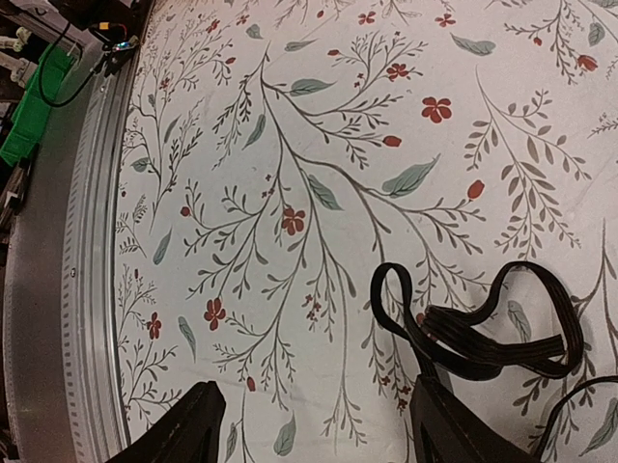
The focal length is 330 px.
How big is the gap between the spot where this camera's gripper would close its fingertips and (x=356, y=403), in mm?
54

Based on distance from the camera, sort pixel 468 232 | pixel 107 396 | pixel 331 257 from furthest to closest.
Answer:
pixel 107 396, pixel 331 257, pixel 468 232

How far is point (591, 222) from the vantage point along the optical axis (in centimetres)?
10.5

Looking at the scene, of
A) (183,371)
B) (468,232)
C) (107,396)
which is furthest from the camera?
(107,396)

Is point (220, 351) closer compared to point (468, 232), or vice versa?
point (468, 232)

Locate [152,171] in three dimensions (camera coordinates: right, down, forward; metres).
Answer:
(-0.136, -0.050, 0.258)

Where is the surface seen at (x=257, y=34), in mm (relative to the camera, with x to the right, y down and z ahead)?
(-44, -163, 240)

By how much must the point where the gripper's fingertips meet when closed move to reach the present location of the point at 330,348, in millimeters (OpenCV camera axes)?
(8, 4, 55)

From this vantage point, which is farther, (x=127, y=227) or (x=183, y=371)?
(x=127, y=227)

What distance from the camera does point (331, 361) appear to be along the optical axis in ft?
0.482

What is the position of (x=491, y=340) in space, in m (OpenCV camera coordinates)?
(0.072, 0.045, 0.113)

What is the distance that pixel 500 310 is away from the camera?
0.118 meters

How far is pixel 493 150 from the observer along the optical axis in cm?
13.4

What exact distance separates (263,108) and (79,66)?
669 millimetres

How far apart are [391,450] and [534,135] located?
15.9 centimetres

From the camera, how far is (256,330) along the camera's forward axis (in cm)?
17.1

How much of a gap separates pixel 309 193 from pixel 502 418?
144mm

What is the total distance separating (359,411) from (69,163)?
486 millimetres

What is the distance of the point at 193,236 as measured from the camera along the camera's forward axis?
0.692ft

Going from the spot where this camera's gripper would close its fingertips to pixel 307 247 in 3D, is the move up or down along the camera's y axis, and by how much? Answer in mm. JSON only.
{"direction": "up", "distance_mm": 43}

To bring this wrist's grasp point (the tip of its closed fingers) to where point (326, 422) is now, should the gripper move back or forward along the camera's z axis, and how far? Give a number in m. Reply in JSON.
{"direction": "forward", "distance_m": 0.046}

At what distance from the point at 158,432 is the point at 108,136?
37.3cm

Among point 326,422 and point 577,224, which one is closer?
point 577,224

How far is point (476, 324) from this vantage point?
0.393ft

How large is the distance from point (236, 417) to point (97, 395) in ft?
0.574

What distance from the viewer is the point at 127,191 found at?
27.2cm

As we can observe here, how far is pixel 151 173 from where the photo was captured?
258 millimetres
